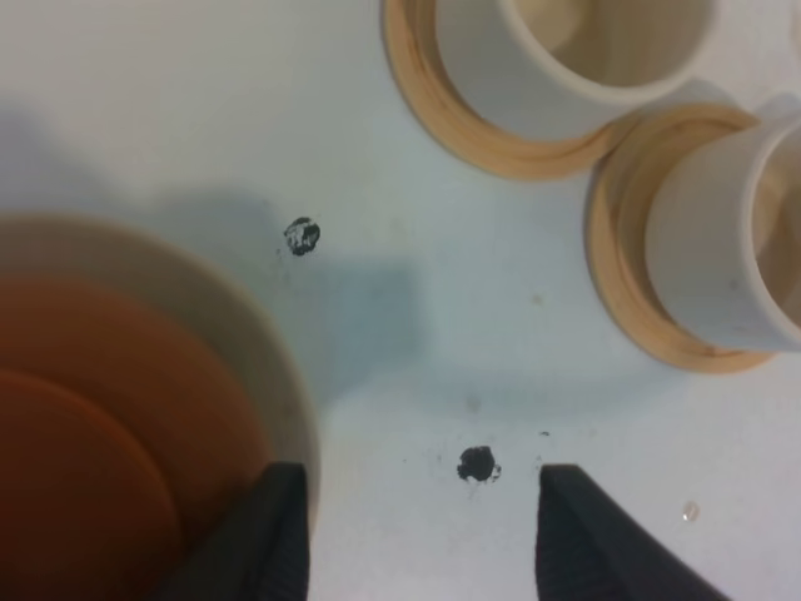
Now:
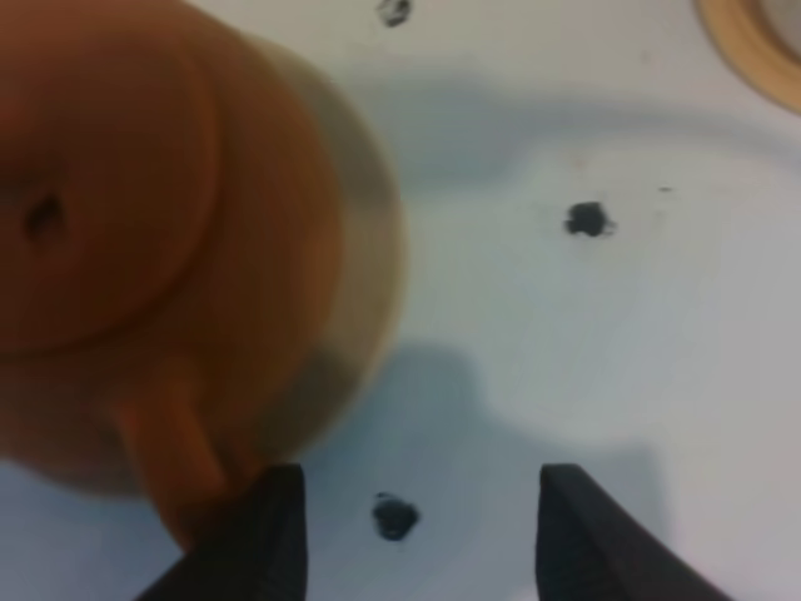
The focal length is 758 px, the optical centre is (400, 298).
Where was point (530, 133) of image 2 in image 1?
[430, 376]
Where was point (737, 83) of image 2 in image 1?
[610, 332]
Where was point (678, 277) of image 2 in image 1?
hidden
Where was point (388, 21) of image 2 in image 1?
[296, 250]
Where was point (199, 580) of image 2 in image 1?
on the gripper
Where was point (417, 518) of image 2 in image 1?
out of view
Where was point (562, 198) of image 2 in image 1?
[456, 442]
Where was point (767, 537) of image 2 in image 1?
out of view
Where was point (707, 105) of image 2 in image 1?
[584, 353]
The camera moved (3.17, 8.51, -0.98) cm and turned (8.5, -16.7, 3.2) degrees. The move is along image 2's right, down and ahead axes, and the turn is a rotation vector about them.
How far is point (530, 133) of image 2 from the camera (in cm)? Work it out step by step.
Match in image 1: (430, 376)
Lens distortion: small
Corrected for the turn = (430, 376) rotated by (-8.5, 16.7, -3.2) degrees = (673, 493)
Shift in y = 493 − 133 = 360 px
Pixels from centre = 493 − 298 = 195 px
Depth = (focal length × move down − pixels from centre × move ahead) / shift = (758 × 8.51 − 195 × (-0.98)) / 360 = (6450.58 − (-191.1)) / 360 = 6641.68 / 360 = 18.4 cm
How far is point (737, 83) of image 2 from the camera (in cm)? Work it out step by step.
Match in image 1: (610, 332)
Lens distortion: small
Corrected for the turn = (610, 332) rotated by (-8.5, 16.7, -3.2) degrees = (890, 439)
Shift in y = 439 − 83 = 356 px
Pixels from centre = 439 − 298 = 141 px
Depth = (focal length × move down − pixels from centre × move ahead) / shift = (758 × 8.51 − 141 × (-0.98)) / 356 = (6450.58 − (-138.18)) / 356 = 6588.76 / 356 = 18.5 cm
